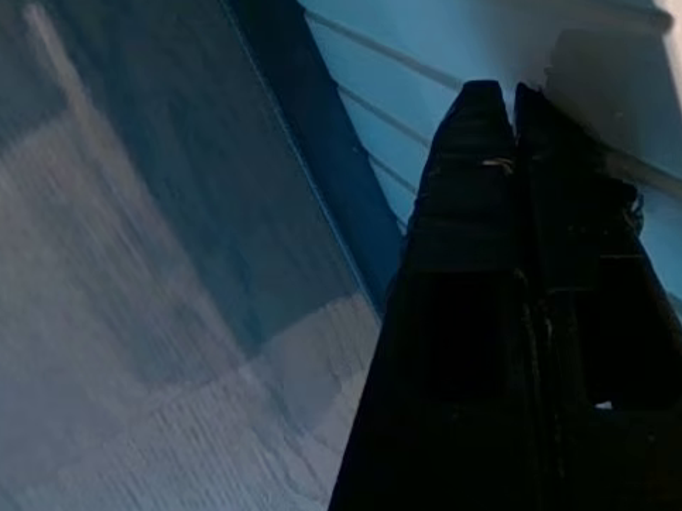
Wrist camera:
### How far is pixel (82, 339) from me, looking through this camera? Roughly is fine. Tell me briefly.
Maybe 22 inches.

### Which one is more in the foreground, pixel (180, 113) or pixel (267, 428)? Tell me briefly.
The nearer one is pixel (180, 113).

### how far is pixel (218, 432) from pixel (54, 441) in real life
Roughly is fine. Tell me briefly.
It's about 4 inches.

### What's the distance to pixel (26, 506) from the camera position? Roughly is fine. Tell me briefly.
Depth: 21 inches.

